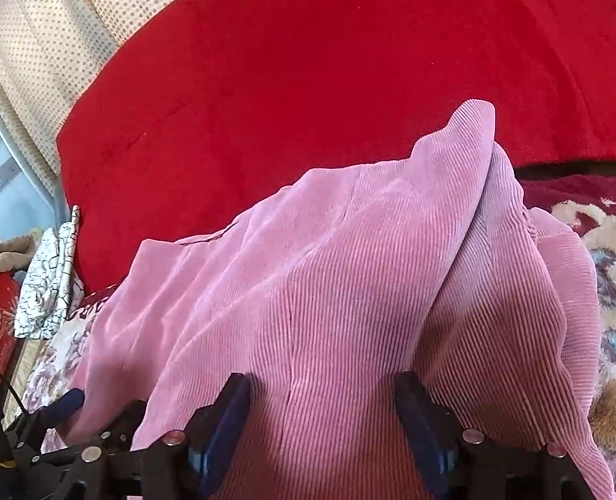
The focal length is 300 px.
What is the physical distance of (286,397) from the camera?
10.5cm

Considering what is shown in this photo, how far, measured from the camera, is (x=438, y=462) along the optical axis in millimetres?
58

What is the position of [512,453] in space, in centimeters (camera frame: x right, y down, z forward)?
(5.7, 5.3, 5.4)

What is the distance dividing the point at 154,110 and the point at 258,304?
0.516m

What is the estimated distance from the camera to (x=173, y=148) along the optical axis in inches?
17.96

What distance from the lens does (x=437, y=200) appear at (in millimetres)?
129

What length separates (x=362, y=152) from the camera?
0.328 meters

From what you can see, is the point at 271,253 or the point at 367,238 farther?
the point at 271,253

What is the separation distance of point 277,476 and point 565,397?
0.106 m

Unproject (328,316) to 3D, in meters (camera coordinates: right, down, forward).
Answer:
(0.008, 0.027, 0.118)

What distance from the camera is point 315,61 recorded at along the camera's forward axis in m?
0.337

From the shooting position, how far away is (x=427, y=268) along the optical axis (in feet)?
0.374

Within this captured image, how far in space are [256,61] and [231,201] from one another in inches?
8.43

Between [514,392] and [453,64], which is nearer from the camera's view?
[514,392]

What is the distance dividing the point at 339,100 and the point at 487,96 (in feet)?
0.566

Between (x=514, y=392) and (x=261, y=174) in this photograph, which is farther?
(x=261, y=174)

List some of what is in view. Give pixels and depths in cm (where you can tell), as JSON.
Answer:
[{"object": "garment", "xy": [315, 287], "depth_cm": 12.5}, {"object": "cream dotted curtain", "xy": [46, 52]}]

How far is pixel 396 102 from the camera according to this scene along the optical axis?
0.303 m
